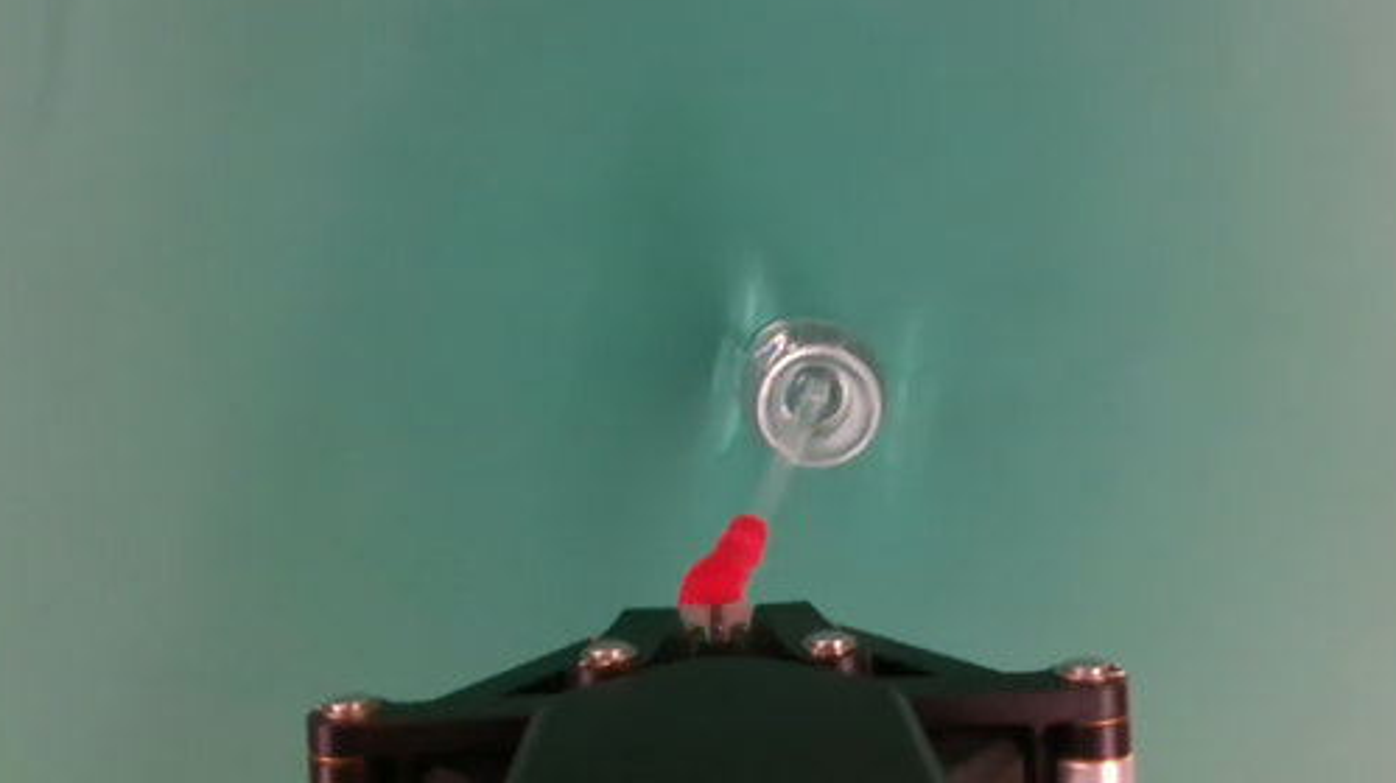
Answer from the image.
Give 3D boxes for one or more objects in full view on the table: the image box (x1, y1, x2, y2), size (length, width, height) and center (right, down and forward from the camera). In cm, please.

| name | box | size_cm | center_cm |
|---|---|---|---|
| clear round container | [741, 322, 884, 467] | [4.1, 4.0, 7.5] | [3.5, -0.2, 41.4] |

